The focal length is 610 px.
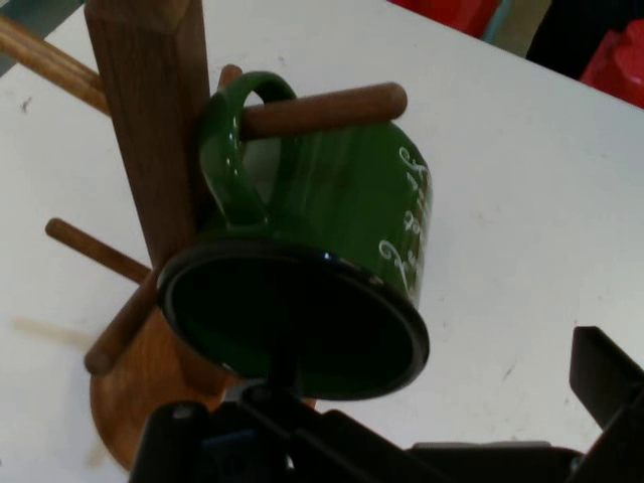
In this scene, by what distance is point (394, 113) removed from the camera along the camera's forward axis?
154 millimetres

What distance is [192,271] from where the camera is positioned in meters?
0.193

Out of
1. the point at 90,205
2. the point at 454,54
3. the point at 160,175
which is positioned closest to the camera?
the point at 160,175

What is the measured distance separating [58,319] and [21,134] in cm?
17.6

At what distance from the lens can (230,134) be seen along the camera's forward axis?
168 mm

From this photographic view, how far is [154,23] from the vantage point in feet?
0.460

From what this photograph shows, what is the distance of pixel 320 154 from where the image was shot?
0.195 meters

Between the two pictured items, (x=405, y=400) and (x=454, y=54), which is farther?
(x=454, y=54)

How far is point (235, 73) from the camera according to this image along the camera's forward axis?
0.244m

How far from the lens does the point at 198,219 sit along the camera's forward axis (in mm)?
209

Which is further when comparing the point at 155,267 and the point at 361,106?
the point at 155,267

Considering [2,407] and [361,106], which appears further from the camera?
[2,407]

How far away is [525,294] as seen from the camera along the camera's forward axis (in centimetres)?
47.7

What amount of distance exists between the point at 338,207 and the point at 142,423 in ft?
0.888

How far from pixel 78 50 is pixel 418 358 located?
494 millimetres

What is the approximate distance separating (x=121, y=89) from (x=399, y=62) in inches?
18.62

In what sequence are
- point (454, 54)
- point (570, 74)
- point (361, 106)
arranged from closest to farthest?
point (361, 106) < point (454, 54) < point (570, 74)

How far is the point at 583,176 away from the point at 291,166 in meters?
0.426

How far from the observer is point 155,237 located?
8.74 inches

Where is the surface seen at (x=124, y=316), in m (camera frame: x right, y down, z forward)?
(-0.066, 0.025, 0.203)

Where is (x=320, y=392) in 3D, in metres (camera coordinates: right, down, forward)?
(-0.001, 0.057, 0.228)

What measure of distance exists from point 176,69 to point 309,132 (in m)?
0.038

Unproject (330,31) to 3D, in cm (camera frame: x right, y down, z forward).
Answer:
(0.8, -20.8, 60.8)
